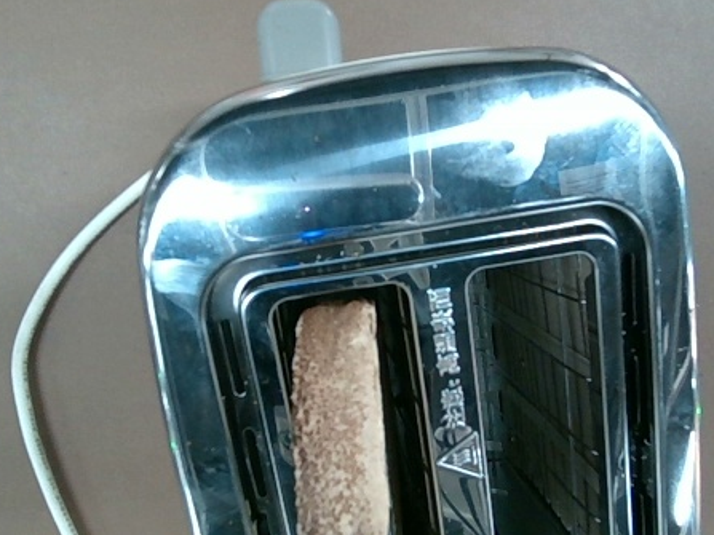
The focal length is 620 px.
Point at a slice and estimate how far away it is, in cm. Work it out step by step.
Location: (339, 430)
Endpoints: (296, 496), (389, 489)
Span in the image = sqrt((389 - 296)^2 + (496 - 489)^2) = 93 px
True span: about 1.9 cm
Distance = focal length * true span / span in the image = 620 * 1.9 / 93 = 12.7 cm
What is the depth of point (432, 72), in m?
0.152
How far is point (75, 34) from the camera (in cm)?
29.9
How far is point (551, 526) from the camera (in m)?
0.250
